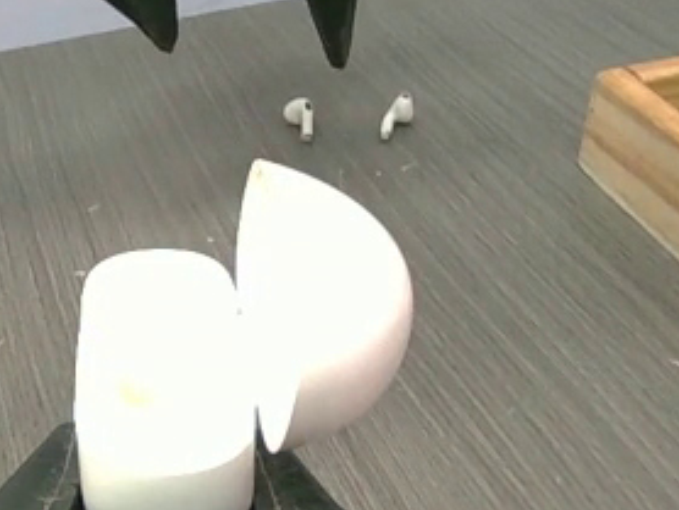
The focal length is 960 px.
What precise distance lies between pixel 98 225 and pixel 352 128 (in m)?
0.159

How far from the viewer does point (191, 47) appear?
63.8cm

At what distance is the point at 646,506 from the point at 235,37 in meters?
0.424

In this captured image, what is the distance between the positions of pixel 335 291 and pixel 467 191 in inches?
15.78

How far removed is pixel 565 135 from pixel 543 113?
0.027 meters

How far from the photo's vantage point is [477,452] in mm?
359

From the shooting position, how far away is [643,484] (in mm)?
351

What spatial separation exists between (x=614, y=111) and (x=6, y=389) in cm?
30.8

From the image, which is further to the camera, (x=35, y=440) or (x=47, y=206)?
(x=47, y=206)

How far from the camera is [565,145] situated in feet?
1.772

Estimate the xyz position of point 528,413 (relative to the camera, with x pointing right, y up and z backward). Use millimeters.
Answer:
(71, -61, -377)

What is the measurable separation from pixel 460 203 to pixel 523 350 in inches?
4.29

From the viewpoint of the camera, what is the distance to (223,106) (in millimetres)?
574

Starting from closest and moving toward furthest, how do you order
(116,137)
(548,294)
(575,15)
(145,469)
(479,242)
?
1. (145,469)
2. (548,294)
3. (479,242)
4. (116,137)
5. (575,15)

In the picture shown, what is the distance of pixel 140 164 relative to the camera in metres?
0.519

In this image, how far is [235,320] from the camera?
0.390 ft

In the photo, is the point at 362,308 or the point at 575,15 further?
the point at 575,15

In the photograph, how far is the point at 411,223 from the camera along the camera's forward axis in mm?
478

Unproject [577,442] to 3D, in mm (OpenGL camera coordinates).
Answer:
(86, -69, -365)

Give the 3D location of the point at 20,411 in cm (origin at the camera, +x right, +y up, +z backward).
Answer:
(-12.7, -6.2, -36.7)

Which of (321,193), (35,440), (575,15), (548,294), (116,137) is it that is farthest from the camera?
(575,15)

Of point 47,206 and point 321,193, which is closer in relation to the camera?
point 321,193

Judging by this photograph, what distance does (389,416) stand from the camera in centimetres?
37.3
